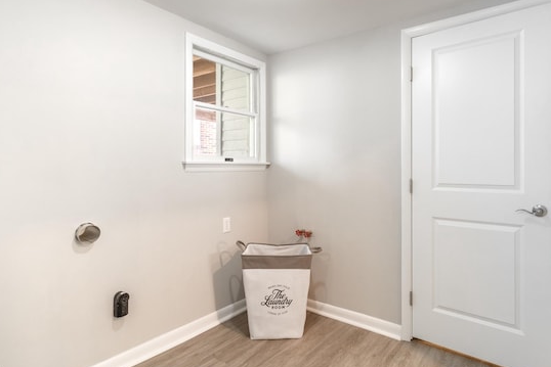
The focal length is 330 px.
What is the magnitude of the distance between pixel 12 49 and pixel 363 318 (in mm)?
2863

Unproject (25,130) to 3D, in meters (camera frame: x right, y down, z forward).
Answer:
(-1.26, -0.27, 1.59)

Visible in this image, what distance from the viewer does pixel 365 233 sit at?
2660 mm

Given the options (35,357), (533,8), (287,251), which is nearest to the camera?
(35,357)

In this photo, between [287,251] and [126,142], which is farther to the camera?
[287,251]

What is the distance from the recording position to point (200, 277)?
8.31 ft

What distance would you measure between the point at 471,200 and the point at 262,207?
168cm

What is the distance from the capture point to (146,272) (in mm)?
2156

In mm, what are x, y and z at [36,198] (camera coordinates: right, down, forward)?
(-1229, 79, 1633)

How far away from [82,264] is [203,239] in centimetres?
90

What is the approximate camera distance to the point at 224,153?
9.38ft

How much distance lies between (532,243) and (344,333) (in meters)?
1.37

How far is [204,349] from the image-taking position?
90.4 inches

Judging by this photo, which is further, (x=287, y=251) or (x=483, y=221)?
(x=287, y=251)

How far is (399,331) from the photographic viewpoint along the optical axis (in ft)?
8.22

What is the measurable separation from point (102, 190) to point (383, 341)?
2.19 m

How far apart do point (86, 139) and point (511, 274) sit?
8.76 feet

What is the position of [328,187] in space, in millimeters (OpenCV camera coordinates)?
(444, 33, 2833)

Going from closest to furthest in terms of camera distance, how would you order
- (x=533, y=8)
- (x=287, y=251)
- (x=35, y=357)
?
(x=35, y=357) < (x=533, y=8) < (x=287, y=251)

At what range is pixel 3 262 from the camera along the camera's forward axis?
1533mm

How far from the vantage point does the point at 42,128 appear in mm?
1645

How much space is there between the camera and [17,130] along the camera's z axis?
1.56 metres

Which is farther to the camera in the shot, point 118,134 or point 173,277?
point 173,277
